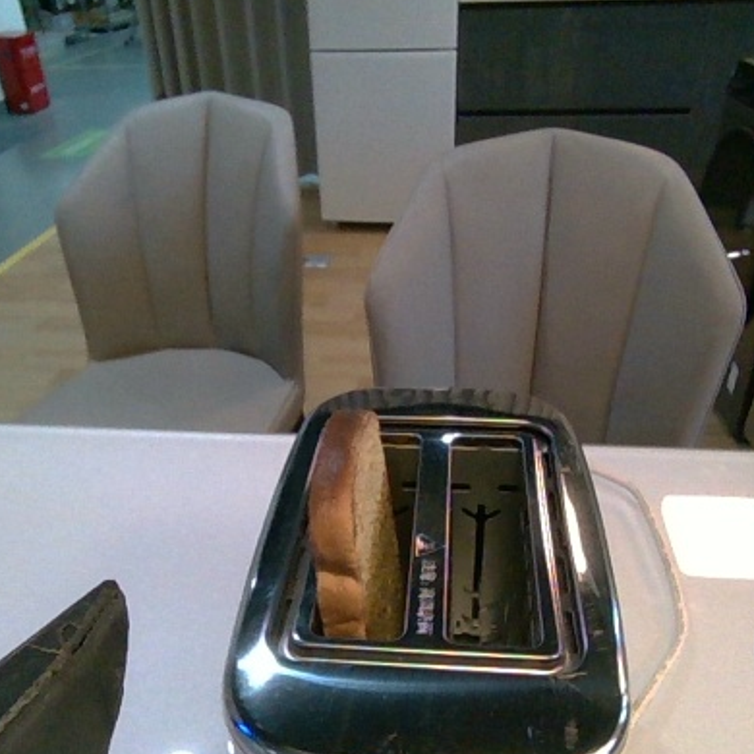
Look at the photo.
What is the Euclidean distance from the gripper fingertips to the bread at (350, 522) in centimetres? Approximately 20.4 centimetres
Say whether the toaster at (428, 712) is less than 10 centimetres from the pincer tips. No
